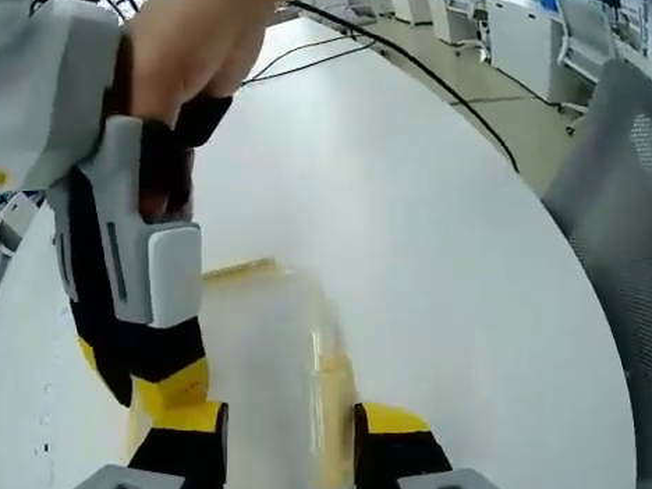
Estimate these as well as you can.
Q1. Estimate the camera's range to the round white table located at (450, 259). (Unit: centimeters) No need to be exact. Tell me briefly.
A1. 22cm.

Q2. Would the spot at (286, 433) be more than 10cm from the camera in this shot? (Y/N)
A2. Y

Q3. Depth estimate for the yellow latch located at (333, 392), please. (Unit: centimeters) No need to be exact. Tell me briefly.
A3. 18cm from the camera.

Q4. Next, the distance between the spot at (116, 404) and the yellow latch located at (333, 392). (Unit: centimeters) No need to be exact. Tell me briefly.
A4. Roughly 21cm in a straight line.

